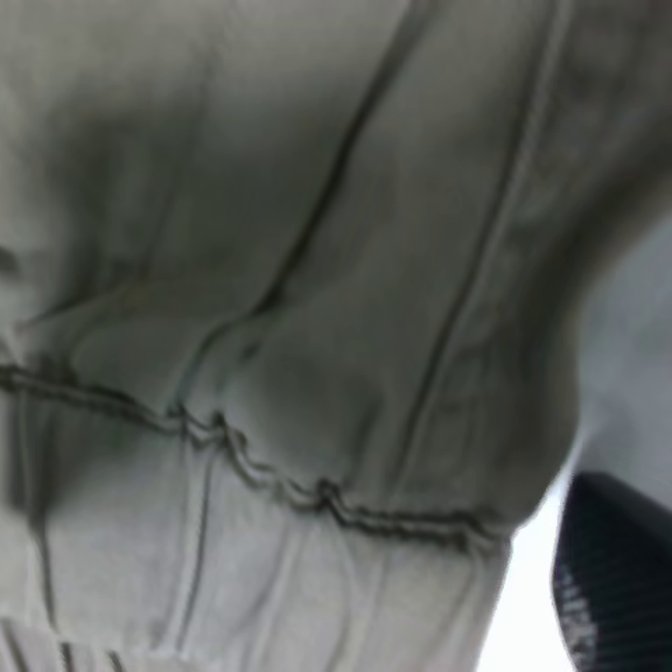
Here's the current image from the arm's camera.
(1) sideways + vertical offset from gripper axis to the gathered waistband seen at 195,426
Use meters. Round it.
Solution: Left: 0.01 m / up: 0.02 m
(2) please estimate depth for the gathered waistband seen at 195,426
Use meters. Round it.
Solution: 0.12 m
